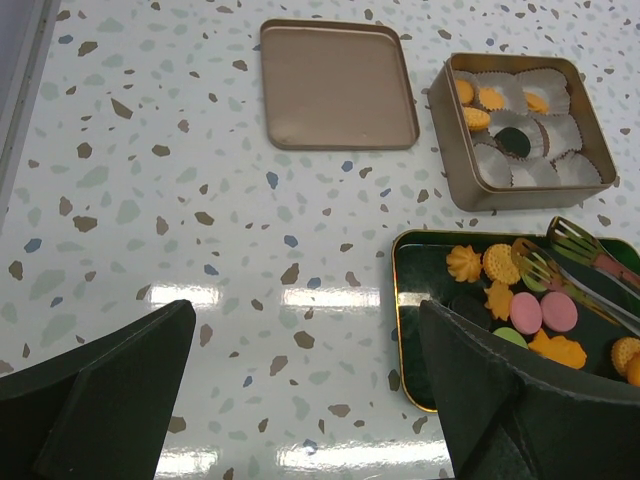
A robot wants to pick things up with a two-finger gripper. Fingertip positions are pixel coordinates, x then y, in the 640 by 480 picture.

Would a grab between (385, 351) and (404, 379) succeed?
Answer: No

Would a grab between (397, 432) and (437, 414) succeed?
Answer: No

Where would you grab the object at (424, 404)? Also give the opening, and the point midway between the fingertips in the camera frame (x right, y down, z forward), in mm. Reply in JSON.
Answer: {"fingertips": [[380, 371], [408, 359]], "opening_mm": 32, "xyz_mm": [68, 120, 384]}

